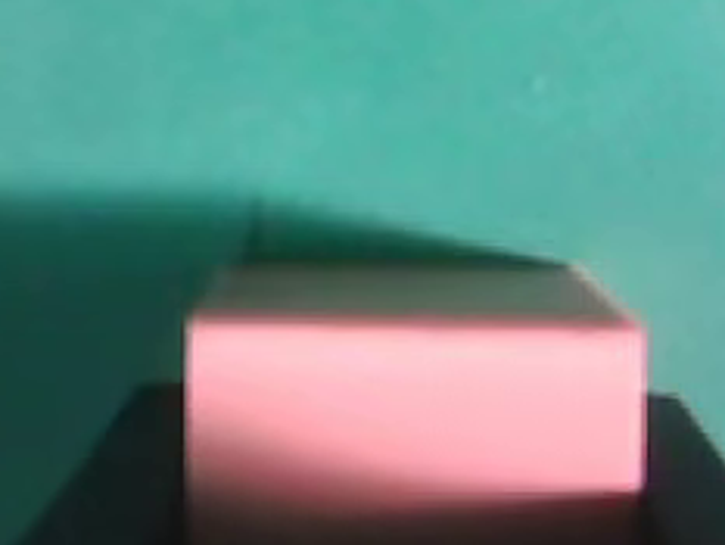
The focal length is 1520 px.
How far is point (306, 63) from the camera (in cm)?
12.7
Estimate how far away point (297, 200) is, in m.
0.13
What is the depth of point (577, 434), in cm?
10.1
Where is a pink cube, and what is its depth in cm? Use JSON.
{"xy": [415, 437], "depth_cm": 10.0}
